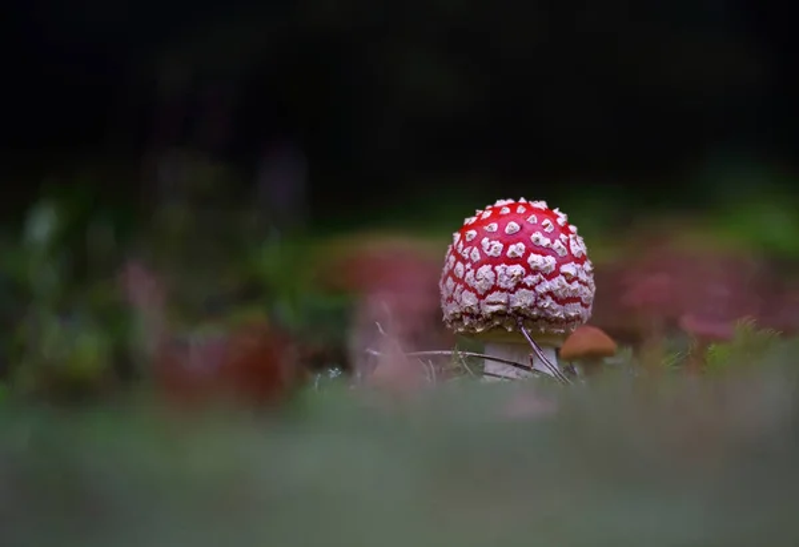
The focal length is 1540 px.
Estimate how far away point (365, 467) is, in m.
0.30
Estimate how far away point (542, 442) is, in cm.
30.6
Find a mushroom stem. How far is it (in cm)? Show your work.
Location: (517, 357)
Edge pixels: (484, 360), (557, 360)
Size in pixels = 557 − 484 = 73 px
True size ≈ 3.0 cm
Distance = focal length × true size / size in pixels = 1540 × 3.0 / 73 = 63.3 cm
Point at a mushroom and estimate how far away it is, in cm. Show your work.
Location: (517, 284)
Edge pixels: (517, 377), (518, 200)
Size in pixels = √((518 − 517)² + (377 − 200)²) = 177 px
True size ≈ 6.8 cm
Distance = focal length × true size / size in pixels = 1540 × 6.8 / 177 = 59.2 cm
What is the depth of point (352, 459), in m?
0.30
